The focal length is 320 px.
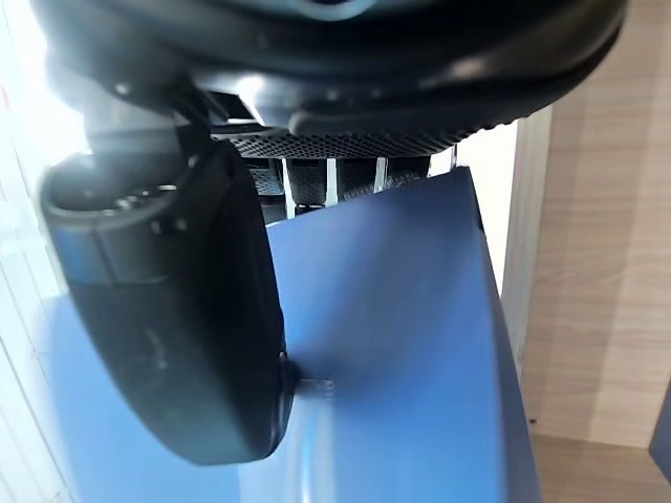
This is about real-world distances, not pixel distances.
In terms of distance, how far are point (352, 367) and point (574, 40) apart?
0.294ft

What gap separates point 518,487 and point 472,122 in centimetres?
9.3

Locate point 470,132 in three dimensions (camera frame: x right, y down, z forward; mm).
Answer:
(31, -30, 77)

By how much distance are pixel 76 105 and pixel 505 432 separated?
107 mm

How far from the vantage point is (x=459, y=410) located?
0.08 m

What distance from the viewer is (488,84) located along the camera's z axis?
0.210 ft

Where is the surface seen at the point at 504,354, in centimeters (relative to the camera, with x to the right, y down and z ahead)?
(4.2, 2.5, 8.1)

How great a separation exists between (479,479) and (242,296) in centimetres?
6.6

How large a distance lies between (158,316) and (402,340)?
2.36 inches

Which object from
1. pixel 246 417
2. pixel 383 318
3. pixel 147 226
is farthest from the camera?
pixel 383 318

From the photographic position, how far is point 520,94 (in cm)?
6.7

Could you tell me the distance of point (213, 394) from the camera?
0.214 feet

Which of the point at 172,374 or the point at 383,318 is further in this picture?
the point at 383,318

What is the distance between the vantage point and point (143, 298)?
51 mm

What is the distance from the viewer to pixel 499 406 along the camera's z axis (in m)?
0.07

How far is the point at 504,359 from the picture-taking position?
0.264 ft

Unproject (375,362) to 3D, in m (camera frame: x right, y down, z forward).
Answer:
(0.010, 0.030, 0.088)

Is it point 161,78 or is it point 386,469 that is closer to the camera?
point 161,78

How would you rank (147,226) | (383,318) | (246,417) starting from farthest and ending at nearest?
(383,318), (246,417), (147,226)

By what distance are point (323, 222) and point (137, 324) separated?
76 millimetres

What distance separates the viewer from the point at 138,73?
1.93 inches

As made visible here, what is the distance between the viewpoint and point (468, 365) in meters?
0.08

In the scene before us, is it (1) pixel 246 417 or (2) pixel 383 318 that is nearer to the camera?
(1) pixel 246 417
